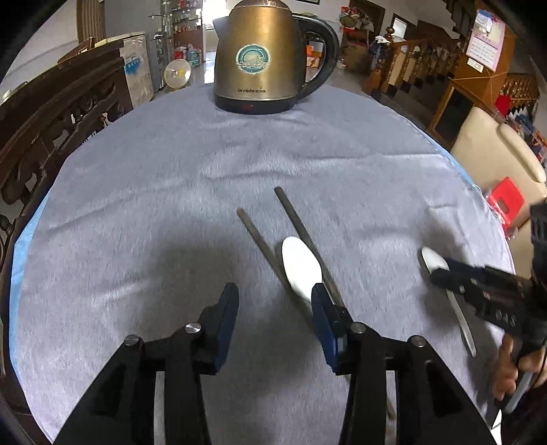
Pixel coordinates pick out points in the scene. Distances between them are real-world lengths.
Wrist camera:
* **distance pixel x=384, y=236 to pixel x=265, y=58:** 30cm
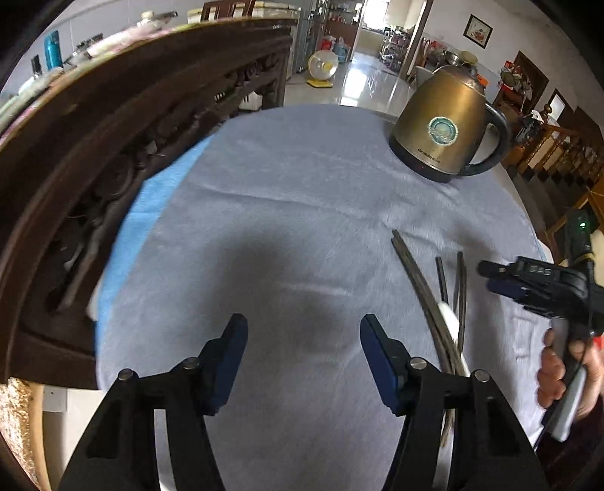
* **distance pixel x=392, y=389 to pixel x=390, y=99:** 292cm
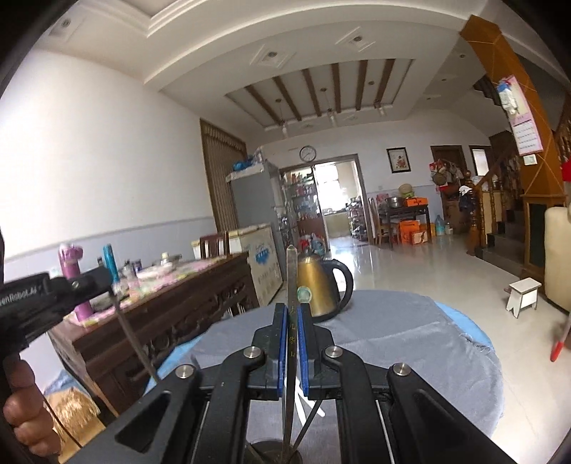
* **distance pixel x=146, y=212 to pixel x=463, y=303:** 283cm
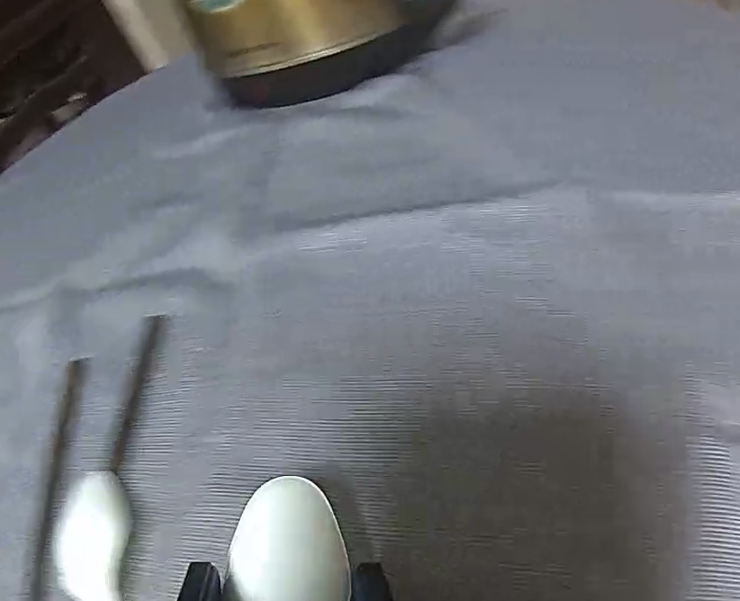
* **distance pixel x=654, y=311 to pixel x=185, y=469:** 16cm
